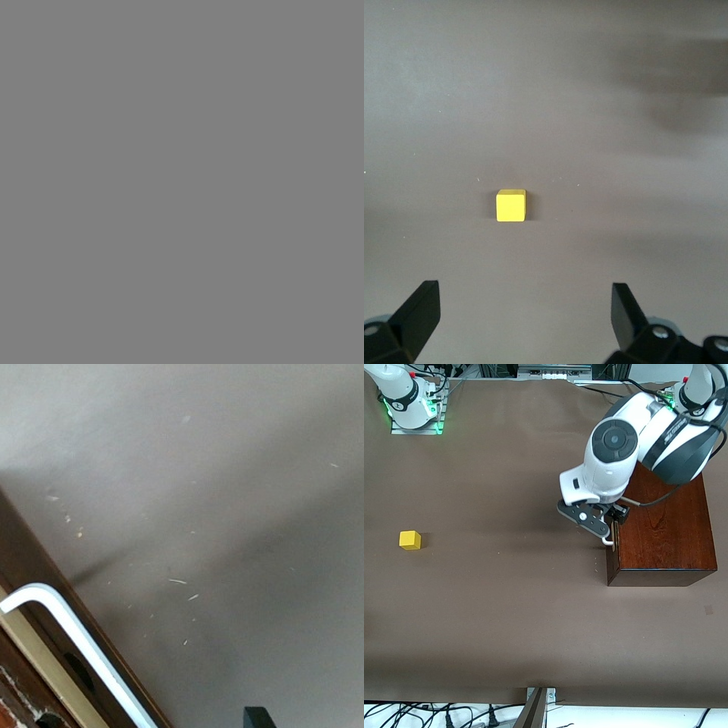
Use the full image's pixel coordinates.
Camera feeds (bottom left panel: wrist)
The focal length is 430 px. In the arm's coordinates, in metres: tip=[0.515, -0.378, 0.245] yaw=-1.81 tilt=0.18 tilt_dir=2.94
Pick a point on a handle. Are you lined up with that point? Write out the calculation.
Handle: pixel (92, 663)
Going straight down, the gripper lands at: (131, 556)
Gap right in the picture ~ -0.021 m
Gap up in the picture ~ -0.024 m
Picture right, in the arm's axes = (cos(yaw), sin(yaw)) = (cos(-1.81), sin(-1.81)) = (-0.237, -0.972)
Picture up, in the arm's axes = (-sin(yaw), cos(yaw)) = (0.972, -0.237)
Move = gap right * picture right + gap up * picture up = -0.021 * (-0.237, -0.972) + (-0.024) * (0.972, -0.237) = (-0.018, 0.026) m
New position = tip + move = (0.515, -0.378) + (-0.018, 0.026) = (0.497, -0.352) m
Length of the move = sqrt((-0.018)**2 + 0.026**2) = 0.032 m
Lined up (within 0.02 m)? 0.032 >= 0.02, so no
